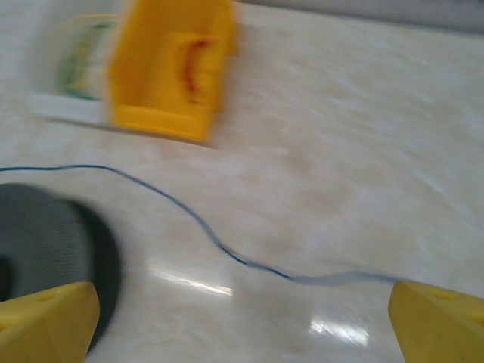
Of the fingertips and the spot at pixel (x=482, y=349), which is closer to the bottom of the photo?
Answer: The spot at pixel (x=482, y=349) is closer to the bottom edge than the fingertips.
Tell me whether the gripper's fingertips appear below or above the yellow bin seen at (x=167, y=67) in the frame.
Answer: The gripper's fingertips appear below the yellow bin seen at (x=167, y=67) in the frame.
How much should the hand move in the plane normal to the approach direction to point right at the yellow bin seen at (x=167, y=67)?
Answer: Go 10.0 cm to the left and 4.1 cm up.
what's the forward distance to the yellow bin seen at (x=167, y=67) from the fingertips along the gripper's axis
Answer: 36.2 cm ahead.
